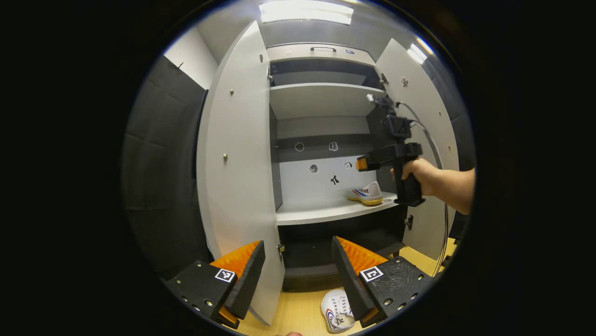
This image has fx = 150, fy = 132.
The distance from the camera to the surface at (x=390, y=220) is 49 centimeters.
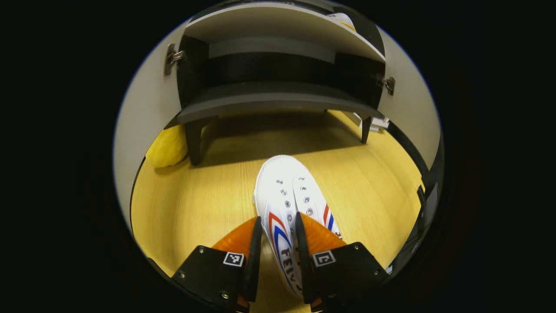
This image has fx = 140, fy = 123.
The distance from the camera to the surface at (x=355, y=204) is 20 centimeters.
